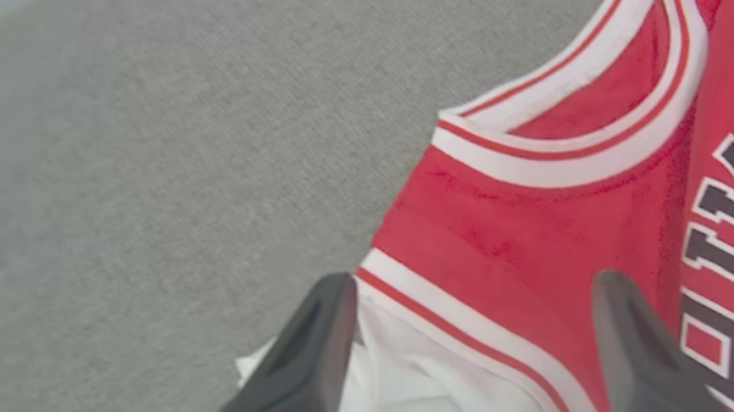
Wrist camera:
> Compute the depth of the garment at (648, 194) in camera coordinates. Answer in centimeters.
Around 21.9 centimeters.
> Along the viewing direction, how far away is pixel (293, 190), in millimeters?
Its depth is about 264 millimeters.
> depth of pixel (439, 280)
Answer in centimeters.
Depth: 21.7 centimeters.
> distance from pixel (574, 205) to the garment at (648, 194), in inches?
It's about 1.2 inches.
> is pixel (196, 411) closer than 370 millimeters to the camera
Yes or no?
Yes
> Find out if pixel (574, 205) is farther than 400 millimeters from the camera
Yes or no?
No
